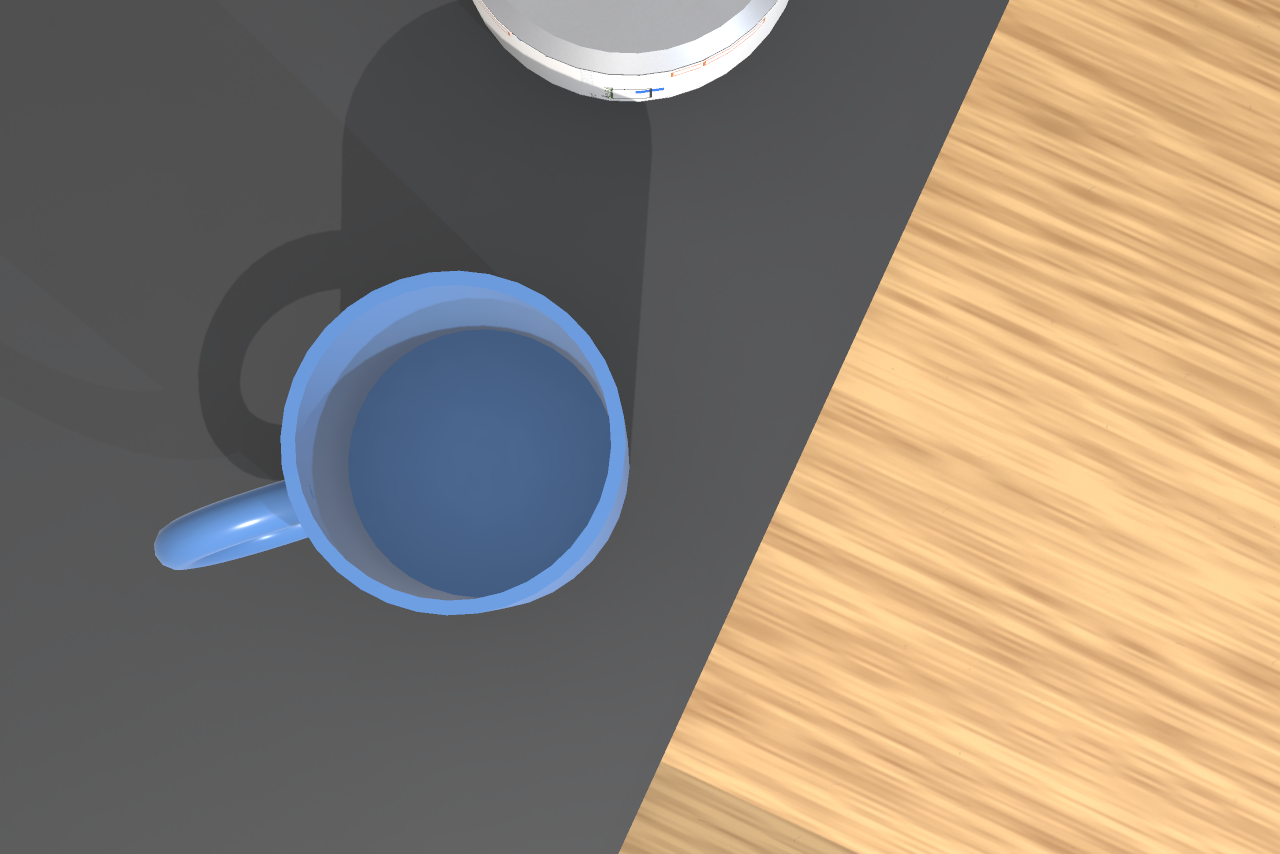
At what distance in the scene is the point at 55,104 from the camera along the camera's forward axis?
0.507 meters

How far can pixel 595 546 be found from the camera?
1.477 feet

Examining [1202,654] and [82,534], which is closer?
[82,534]

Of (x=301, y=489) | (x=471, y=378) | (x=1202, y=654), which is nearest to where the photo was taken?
(x=301, y=489)

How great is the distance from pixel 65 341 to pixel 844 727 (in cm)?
51.0

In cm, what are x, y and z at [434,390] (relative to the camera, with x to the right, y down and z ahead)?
(-5.0, -0.9, 49.7)

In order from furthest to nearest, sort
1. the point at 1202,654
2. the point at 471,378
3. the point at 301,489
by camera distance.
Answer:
the point at 1202,654, the point at 471,378, the point at 301,489

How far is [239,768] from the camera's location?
49.4 centimetres

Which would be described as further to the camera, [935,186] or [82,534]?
[935,186]

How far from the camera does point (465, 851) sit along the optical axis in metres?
0.492

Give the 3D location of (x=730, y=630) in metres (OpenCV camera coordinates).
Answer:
(0.041, 0.093, 0.931)

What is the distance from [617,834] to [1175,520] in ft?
1.674

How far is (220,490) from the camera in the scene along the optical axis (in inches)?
19.65

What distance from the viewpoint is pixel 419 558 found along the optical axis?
1.619ft

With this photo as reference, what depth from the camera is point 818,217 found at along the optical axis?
50.3 centimetres

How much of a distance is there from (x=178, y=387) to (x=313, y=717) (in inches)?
3.43

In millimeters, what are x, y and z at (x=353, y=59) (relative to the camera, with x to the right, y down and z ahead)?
(-71, -91, 507)

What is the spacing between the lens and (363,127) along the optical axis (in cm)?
50.6

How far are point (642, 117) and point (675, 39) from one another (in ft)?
0.122

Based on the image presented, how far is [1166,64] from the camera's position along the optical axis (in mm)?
950

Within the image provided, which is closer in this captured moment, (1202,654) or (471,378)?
(471,378)

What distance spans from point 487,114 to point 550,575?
0.140 meters
